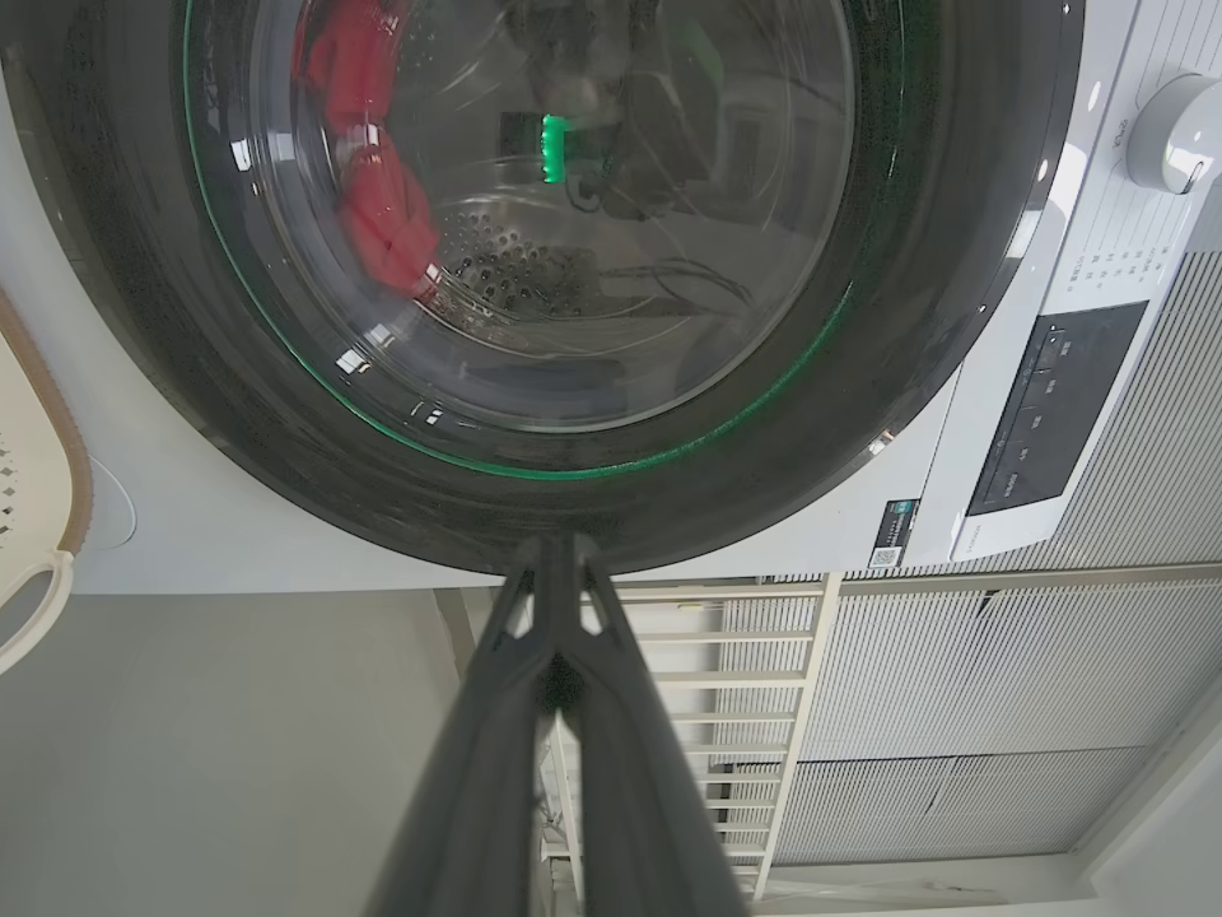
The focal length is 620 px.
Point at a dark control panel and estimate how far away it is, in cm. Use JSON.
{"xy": [1052, 408], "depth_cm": 37.8}
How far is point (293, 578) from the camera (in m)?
0.47
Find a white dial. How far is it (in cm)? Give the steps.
Position in the image: (1185, 127)
Endpoints: (1172, 193), (1200, 75)
Size in pixels = √((1200 - 1172)² + (193 - 75)²) = 121 px
Real size ≈ 5.4 cm
Depth = focal length × real size / size in pixels = 620 × 5.4 / 121 = 27.7 cm
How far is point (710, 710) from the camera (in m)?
1.81
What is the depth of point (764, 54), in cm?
31.2
